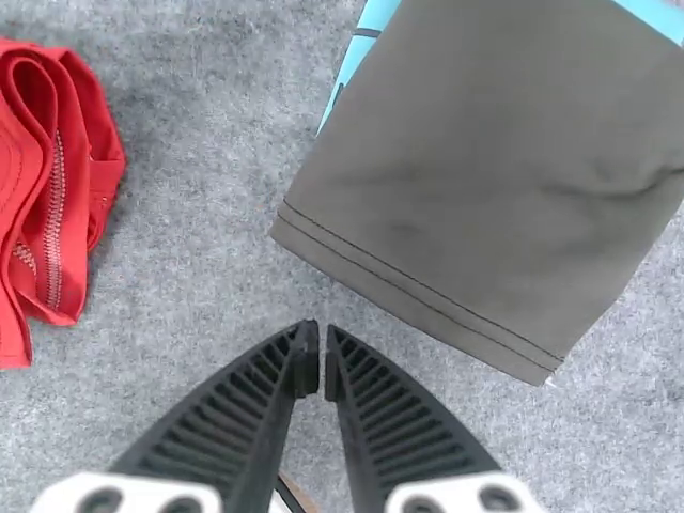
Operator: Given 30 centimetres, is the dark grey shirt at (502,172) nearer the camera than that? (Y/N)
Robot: Y
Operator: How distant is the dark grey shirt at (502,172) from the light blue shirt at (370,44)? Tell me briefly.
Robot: Around 8.7 centimetres.
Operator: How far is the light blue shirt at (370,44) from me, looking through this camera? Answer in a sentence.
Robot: I'd estimate 22.8 centimetres.
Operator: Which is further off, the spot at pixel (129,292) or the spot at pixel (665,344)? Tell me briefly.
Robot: Probably the spot at pixel (665,344).
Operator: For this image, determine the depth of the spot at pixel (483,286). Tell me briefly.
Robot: Around 22.0 centimetres.
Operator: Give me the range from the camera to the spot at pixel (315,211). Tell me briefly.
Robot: Roughly 22.2 centimetres from the viewpoint.
